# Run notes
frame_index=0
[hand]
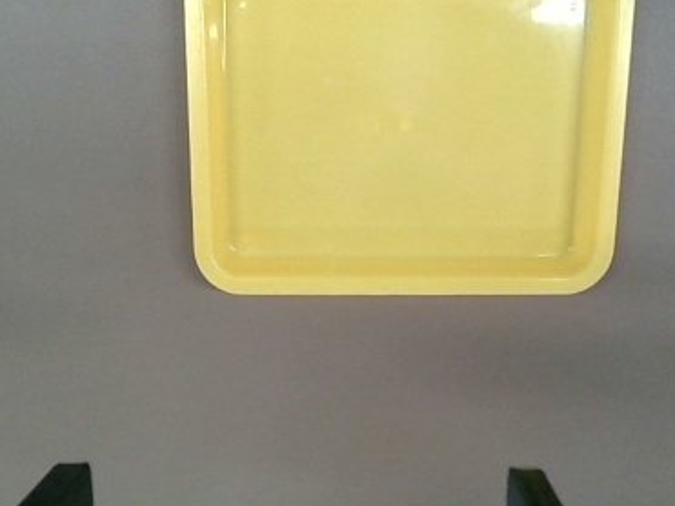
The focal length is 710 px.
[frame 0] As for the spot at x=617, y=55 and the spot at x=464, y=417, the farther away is the spot at x=464, y=417.
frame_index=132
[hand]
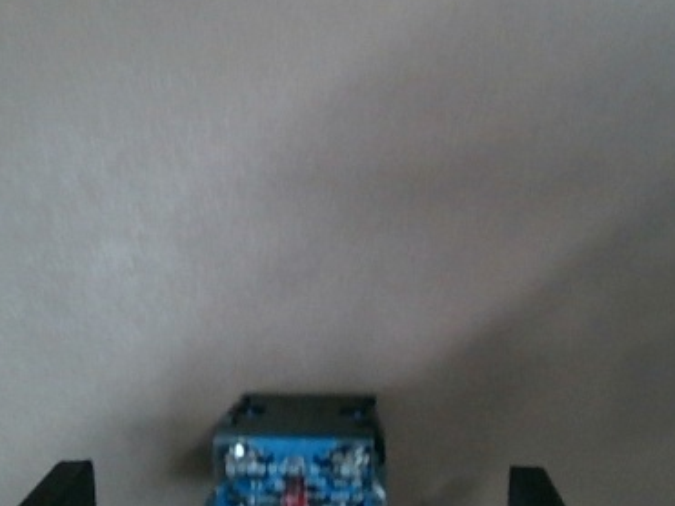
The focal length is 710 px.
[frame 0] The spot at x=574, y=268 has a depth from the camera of 56 centimetres.
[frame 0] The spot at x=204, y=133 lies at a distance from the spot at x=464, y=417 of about 32 centimetres.
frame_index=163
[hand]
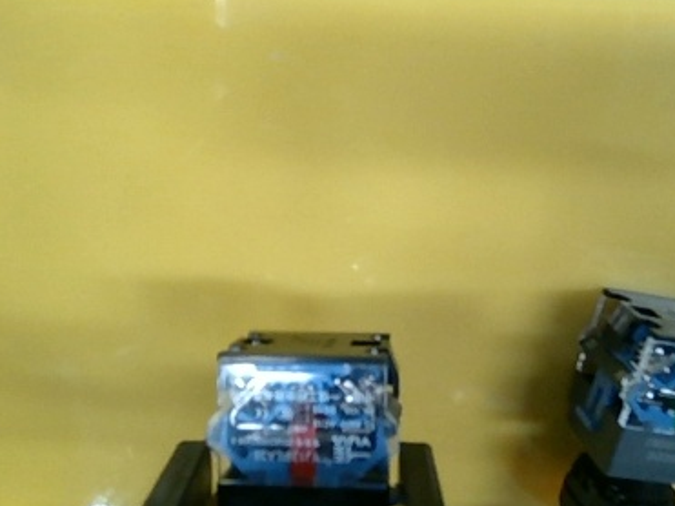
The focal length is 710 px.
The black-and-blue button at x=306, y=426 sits 14 centimetres from the camera.
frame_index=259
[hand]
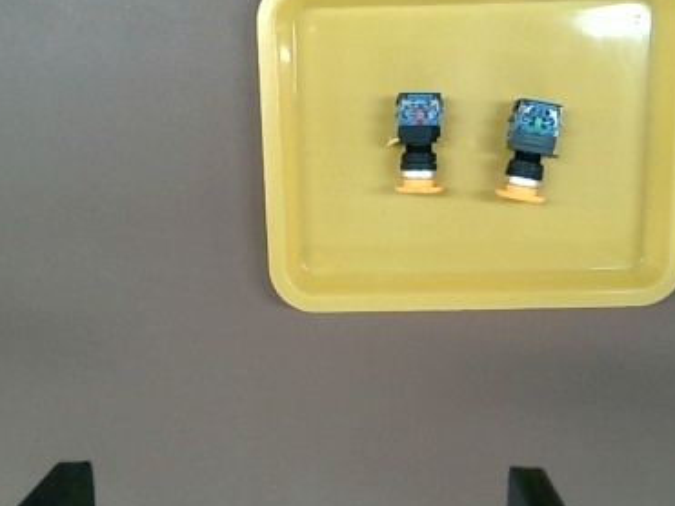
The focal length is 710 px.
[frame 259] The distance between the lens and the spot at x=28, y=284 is 61 centimetres.
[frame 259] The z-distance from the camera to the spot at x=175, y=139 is 57 centimetres.
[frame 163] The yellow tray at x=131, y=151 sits 16 centimetres from the camera.
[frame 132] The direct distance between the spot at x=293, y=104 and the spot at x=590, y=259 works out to 8 centimetres.
